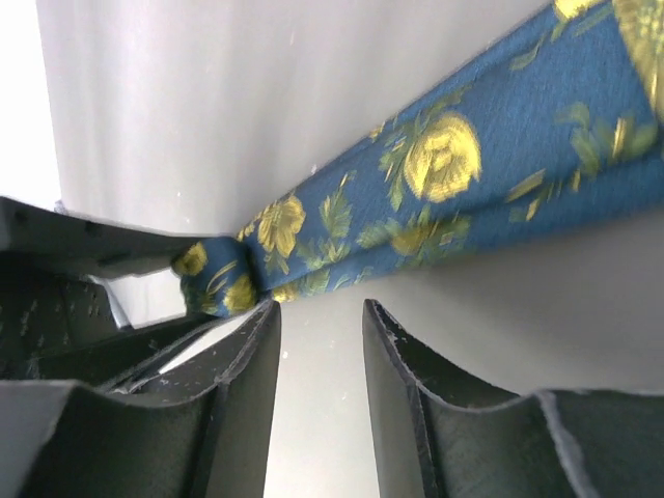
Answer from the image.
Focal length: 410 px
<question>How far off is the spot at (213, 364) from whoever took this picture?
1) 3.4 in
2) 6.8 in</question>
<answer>1</answer>
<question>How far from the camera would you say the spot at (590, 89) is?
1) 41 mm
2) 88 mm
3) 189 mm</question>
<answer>2</answer>
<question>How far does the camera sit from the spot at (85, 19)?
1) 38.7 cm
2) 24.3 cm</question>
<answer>1</answer>
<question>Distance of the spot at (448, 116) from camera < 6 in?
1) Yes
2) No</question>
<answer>1</answer>
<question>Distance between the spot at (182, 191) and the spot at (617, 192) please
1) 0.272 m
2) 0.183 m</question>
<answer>1</answer>
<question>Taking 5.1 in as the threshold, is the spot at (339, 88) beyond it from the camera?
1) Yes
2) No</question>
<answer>1</answer>
